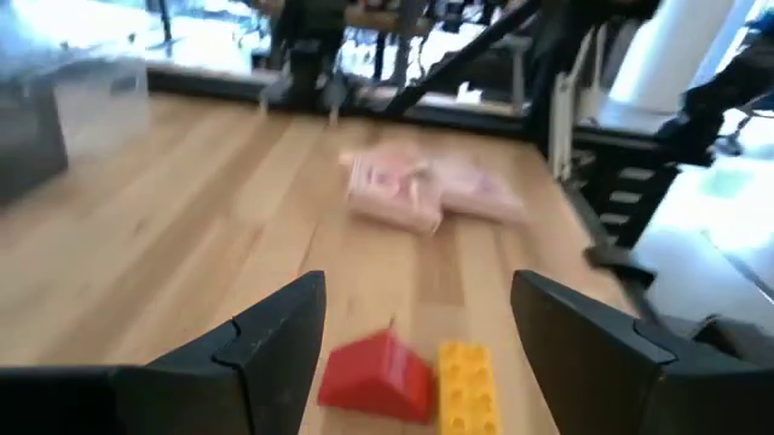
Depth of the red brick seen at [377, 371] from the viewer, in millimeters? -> 208 millimeters.
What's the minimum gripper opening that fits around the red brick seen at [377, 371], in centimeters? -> 6.1 centimeters.
